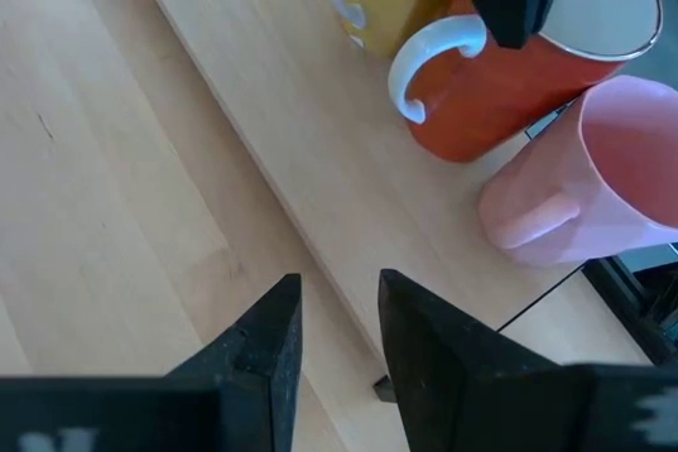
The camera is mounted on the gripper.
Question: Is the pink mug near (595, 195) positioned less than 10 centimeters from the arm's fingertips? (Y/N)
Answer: N

